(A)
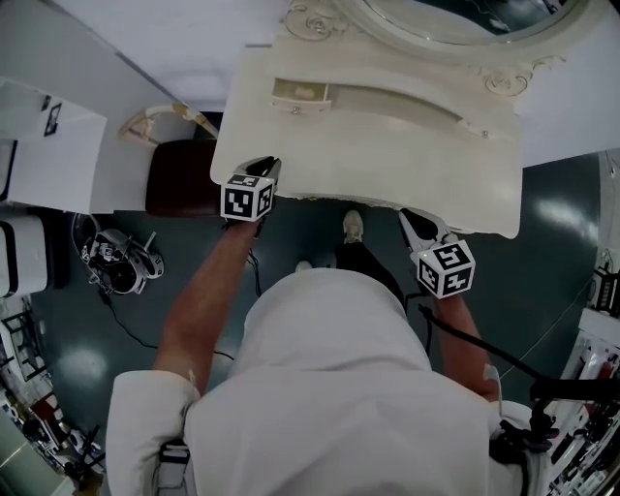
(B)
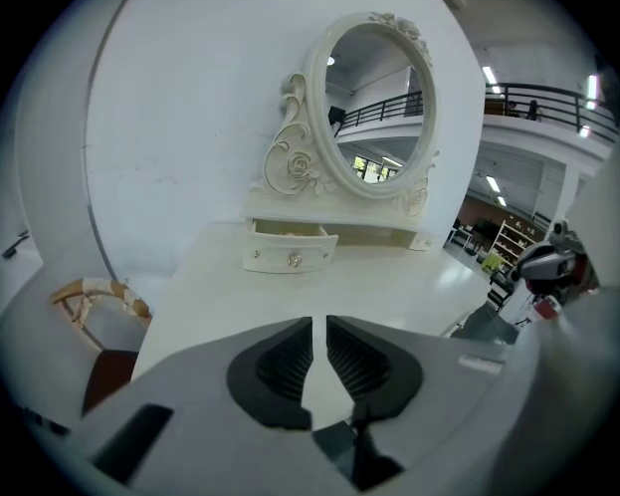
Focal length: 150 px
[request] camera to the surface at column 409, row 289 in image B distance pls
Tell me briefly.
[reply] Approximately 33 centimetres.
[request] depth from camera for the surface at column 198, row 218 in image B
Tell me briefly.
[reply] It's roughly 41 centimetres from the lens.
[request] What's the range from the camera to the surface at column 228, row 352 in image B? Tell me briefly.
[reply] About 6 centimetres from the camera.
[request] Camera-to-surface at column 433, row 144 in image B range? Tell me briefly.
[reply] Maybe 44 centimetres.
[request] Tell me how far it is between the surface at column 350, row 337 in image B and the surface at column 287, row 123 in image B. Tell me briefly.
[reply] Roughly 46 centimetres.
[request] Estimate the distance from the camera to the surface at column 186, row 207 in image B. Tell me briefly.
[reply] Its depth is about 38 centimetres.
